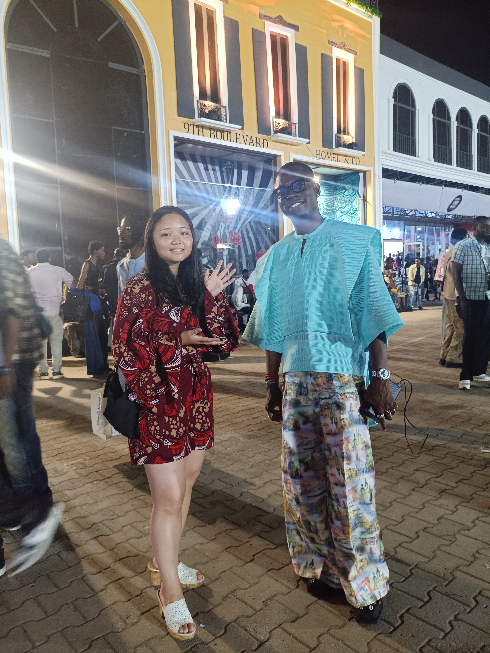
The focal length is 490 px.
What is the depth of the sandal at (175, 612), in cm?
191.9
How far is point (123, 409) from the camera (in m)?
1.950
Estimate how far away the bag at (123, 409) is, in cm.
201.0
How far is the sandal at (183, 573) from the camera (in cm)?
217.2
